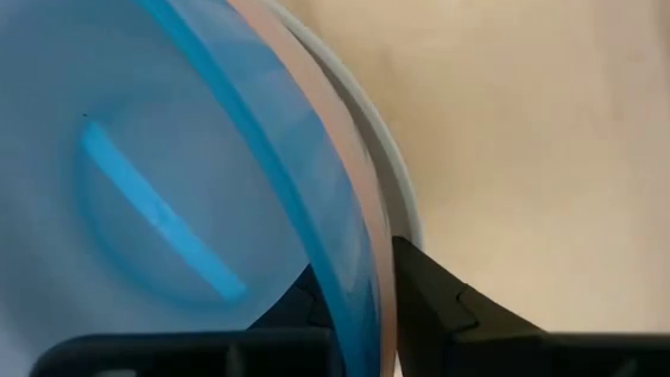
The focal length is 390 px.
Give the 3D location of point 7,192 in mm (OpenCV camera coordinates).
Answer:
(-121, 1, 142)

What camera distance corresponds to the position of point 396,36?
0.14m

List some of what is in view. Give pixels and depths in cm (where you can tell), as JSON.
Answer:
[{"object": "nested rims", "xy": [366, 268]}, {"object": "translucent blue bowl", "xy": [141, 195], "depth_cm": 14.2}]

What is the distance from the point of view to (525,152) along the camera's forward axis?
14.3 cm

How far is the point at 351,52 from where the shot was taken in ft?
0.49

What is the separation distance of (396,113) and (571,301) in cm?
10.3

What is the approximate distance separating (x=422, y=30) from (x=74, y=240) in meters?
0.15

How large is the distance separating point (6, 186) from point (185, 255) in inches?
2.76

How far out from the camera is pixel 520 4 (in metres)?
0.13

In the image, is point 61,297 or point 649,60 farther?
point 61,297

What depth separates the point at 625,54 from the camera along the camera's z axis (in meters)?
0.13

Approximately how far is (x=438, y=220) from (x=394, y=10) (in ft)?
0.27

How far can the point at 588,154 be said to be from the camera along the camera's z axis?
13.8 cm

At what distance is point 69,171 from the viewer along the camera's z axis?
0.14 metres

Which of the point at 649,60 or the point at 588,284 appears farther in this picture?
the point at 588,284

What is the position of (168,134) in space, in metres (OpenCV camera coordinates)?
(-0.058, -0.019, 0.134)

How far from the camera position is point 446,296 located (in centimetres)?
6.9
